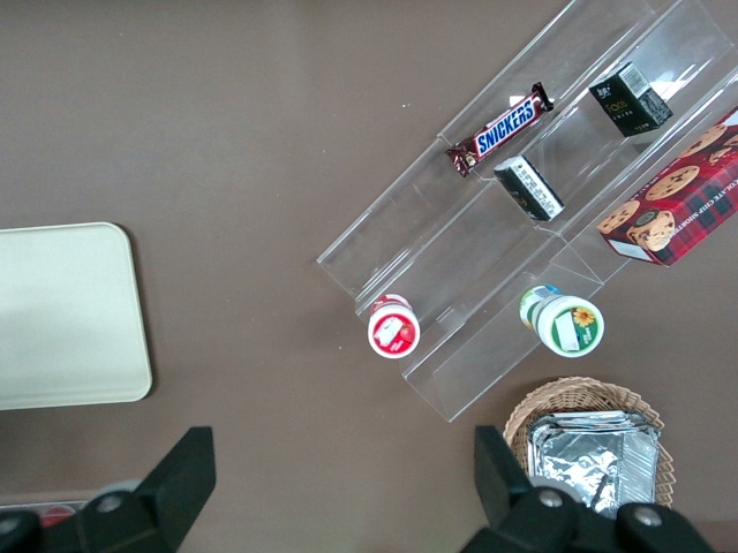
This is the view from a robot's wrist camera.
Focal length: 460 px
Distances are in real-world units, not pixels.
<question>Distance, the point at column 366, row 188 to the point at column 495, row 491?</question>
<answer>Roughly 52.3 centimetres</answer>
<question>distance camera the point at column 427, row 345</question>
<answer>Roughly 61.1 centimetres</answer>
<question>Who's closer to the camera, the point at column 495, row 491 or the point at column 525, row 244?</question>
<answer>The point at column 495, row 491</answer>
